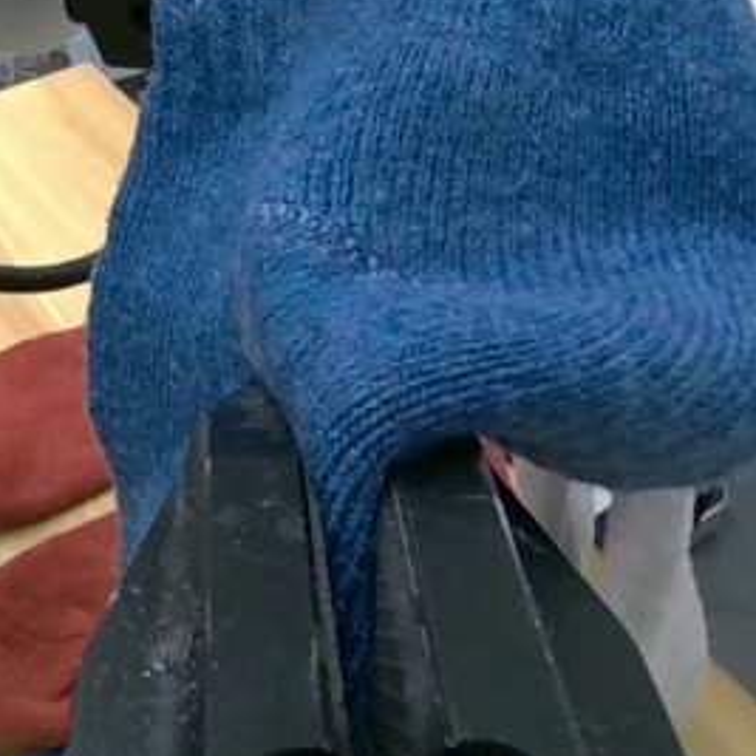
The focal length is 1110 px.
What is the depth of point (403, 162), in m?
0.09
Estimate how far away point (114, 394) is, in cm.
12.4
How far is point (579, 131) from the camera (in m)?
0.09
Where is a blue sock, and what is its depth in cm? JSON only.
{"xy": [465, 179], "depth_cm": 8.8}
